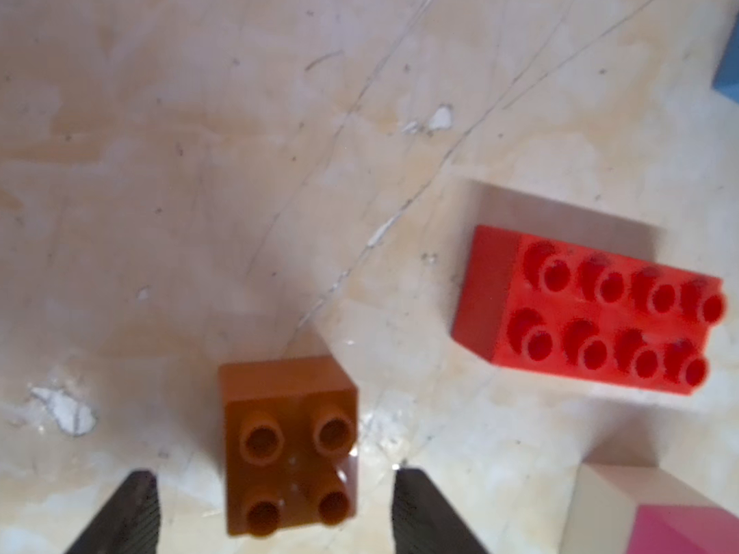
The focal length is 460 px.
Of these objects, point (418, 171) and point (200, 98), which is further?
point (418, 171)

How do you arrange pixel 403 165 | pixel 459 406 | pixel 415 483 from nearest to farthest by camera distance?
pixel 415 483 < pixel 403 165 < pixel 459 406

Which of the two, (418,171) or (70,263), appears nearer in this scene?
(70,263)

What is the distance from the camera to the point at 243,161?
10.9 cm

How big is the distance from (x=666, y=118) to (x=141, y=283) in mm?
157

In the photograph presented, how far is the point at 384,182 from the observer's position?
125 mm

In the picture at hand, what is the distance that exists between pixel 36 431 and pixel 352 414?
7.7cm

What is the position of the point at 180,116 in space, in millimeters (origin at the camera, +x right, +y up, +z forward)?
(-45, 36, 101)

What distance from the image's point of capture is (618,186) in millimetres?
153

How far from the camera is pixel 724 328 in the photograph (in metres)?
0.180

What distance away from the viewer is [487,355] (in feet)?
0.415

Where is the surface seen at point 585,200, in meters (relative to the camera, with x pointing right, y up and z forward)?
(0.061, 0.022, 0.150)

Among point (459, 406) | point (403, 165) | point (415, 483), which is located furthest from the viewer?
point (459, 406)

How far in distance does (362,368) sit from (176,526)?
0.063 m

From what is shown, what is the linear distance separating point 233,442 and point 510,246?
0.262 feet

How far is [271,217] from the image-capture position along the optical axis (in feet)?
0.375

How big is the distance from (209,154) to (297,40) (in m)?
0.034

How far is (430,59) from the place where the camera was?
0.123 meters

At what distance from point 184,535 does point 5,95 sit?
0.113 meters

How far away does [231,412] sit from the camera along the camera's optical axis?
10.0 centimetres

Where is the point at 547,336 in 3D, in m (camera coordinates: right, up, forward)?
(0.041, -0.013, 0.125)

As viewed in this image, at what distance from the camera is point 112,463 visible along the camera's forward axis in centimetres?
11.0

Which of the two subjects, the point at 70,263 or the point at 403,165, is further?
the point at 403,165
